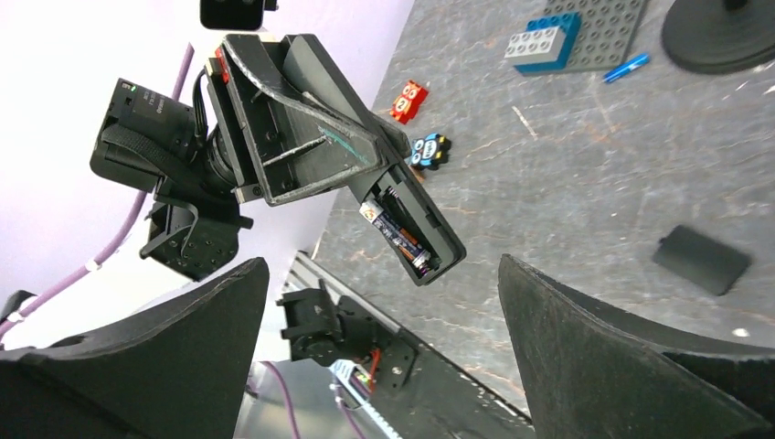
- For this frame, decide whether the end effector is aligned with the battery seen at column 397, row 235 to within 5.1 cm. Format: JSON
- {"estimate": true}
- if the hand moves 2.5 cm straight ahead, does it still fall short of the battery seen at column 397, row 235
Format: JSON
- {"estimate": true}
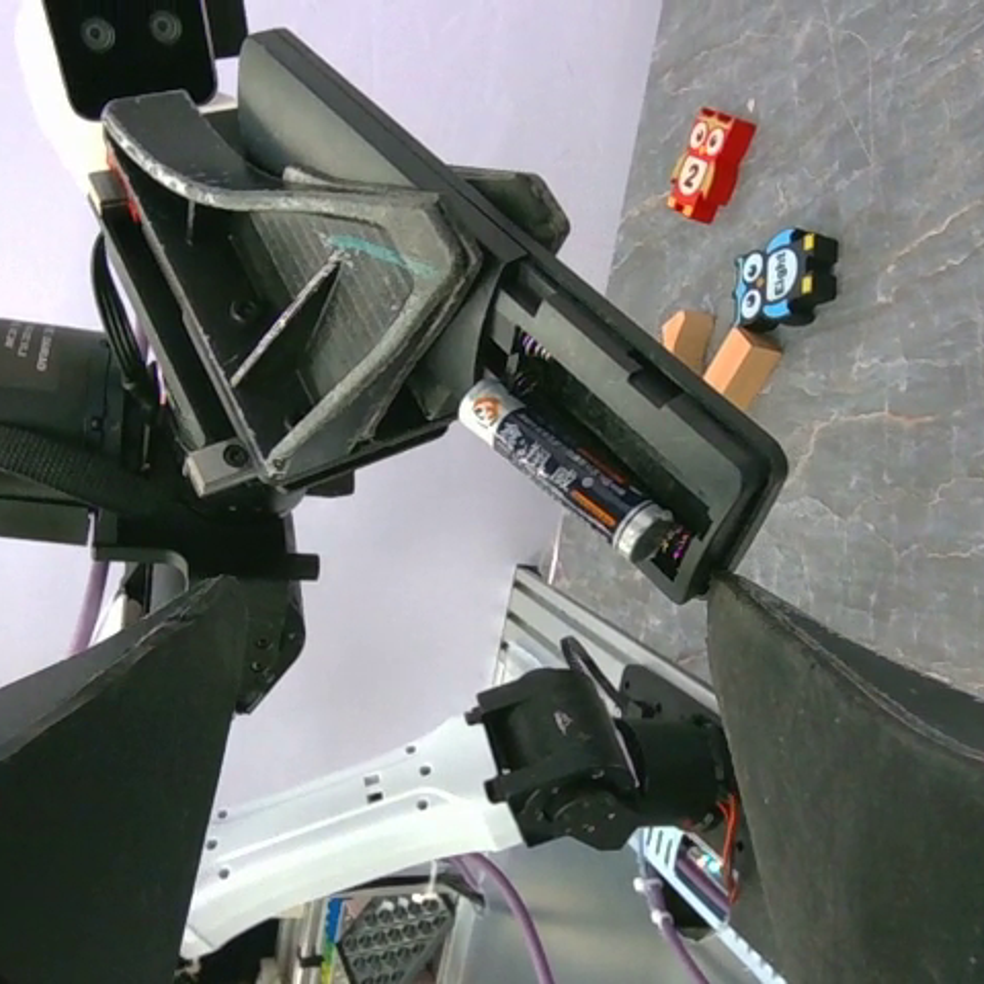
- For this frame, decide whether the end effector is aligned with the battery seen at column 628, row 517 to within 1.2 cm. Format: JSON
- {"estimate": false}
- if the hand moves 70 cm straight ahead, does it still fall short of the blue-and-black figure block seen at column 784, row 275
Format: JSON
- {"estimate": false}
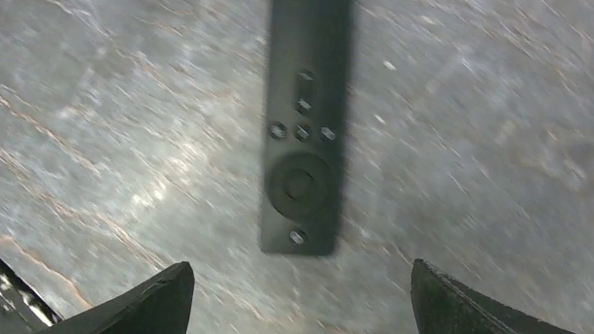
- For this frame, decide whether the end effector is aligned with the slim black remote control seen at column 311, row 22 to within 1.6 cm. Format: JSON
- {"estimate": false}
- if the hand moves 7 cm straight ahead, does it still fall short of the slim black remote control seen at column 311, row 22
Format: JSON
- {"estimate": true}
